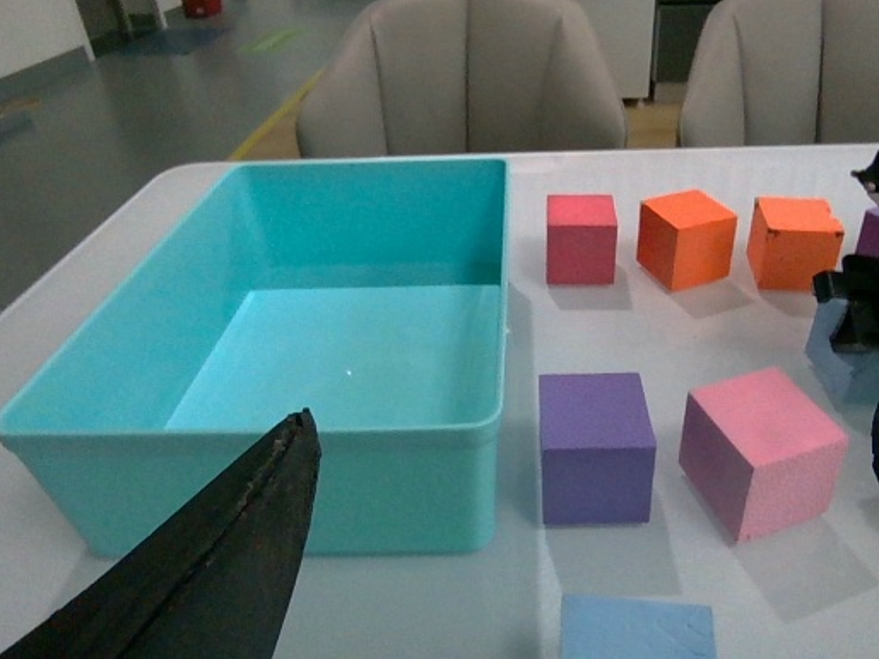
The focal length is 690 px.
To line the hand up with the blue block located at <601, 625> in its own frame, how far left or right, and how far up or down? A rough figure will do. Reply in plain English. Shift 3 centimetres right and 19 centimetres down.
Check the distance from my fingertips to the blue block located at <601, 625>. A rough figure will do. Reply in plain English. 21 centimetres in a straight line.
